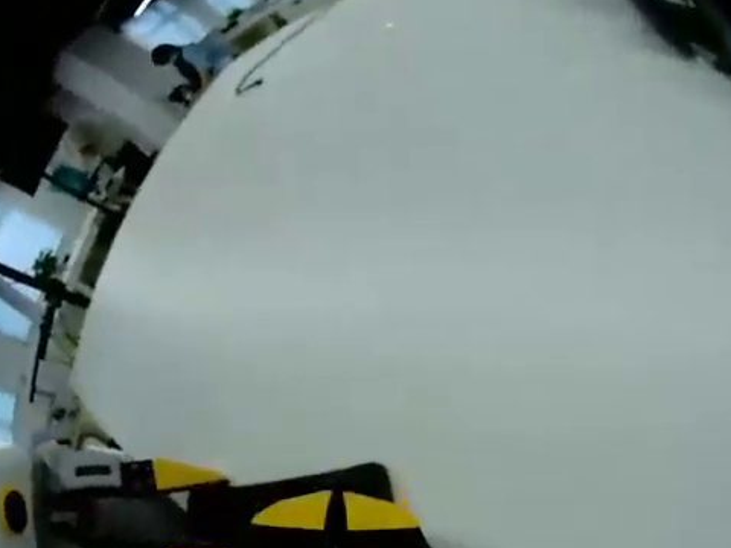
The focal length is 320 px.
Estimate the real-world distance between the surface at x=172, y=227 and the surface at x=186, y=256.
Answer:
It comes to 0.109 m.
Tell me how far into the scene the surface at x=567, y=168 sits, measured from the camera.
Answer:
It's about 0.146 m away.
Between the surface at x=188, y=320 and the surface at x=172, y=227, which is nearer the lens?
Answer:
The surface at x=188, y=320 is closer to the camera.
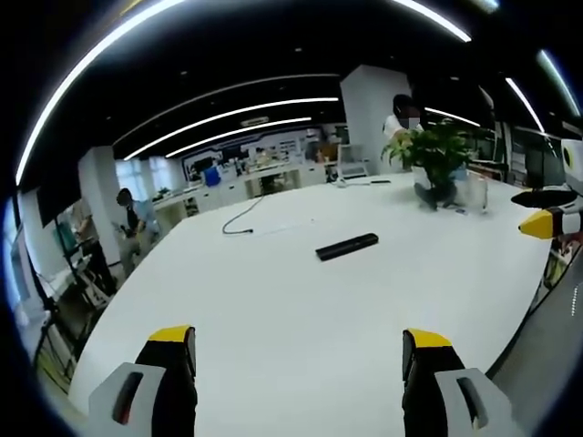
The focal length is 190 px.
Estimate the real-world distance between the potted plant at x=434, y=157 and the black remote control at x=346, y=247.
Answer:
It comes to 0.505 m.
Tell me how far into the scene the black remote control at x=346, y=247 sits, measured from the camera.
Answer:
It's about 0.421 m away.
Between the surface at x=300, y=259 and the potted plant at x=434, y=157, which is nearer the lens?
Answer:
The surface at x=300, y=259 is closer to the camera.
